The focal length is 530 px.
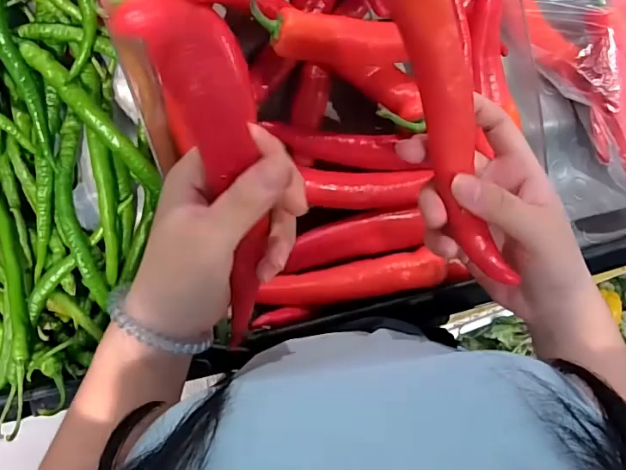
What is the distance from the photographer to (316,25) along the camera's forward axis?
1.112 ft

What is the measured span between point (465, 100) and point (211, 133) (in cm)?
12.6

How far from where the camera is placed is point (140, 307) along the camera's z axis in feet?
0.837

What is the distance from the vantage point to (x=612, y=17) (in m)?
0.364

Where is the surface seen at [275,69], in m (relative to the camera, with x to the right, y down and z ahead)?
(-0.025, -0.130, 0.401)

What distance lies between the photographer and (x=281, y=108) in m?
0.428

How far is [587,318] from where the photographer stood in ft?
0.938

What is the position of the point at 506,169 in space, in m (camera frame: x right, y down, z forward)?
(0.112, -0.041, 0.291)

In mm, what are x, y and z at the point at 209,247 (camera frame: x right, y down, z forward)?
(-46, 5, 234)

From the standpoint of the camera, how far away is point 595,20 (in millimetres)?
373

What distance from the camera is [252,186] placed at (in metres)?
0.232

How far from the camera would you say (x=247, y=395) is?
23.6 cm

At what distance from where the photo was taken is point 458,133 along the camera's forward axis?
0.857 ft
